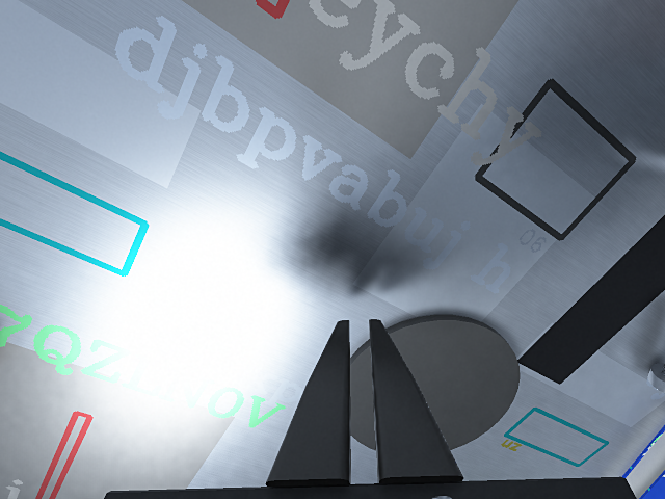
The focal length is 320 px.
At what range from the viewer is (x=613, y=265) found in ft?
0.412

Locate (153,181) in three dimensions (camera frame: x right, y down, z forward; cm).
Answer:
(-5.7, -2.2, 10.8)

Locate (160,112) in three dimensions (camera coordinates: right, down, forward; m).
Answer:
(-0.051, -0.041, 0.100)

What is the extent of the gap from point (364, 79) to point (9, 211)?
4.73 inches

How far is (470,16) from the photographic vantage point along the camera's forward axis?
9.0cm

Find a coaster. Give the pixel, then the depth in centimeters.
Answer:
[447,375], 14.2 centimeters

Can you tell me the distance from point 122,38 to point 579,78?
0.136 m

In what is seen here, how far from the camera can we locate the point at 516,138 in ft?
0.342

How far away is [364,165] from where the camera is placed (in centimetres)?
10.7

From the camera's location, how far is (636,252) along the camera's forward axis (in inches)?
4.85

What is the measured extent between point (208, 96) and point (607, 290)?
170 mm

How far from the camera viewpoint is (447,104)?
10.0 cm

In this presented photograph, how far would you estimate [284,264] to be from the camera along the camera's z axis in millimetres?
121

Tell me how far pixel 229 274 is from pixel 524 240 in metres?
0.113

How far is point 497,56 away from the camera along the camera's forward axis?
0.309ft
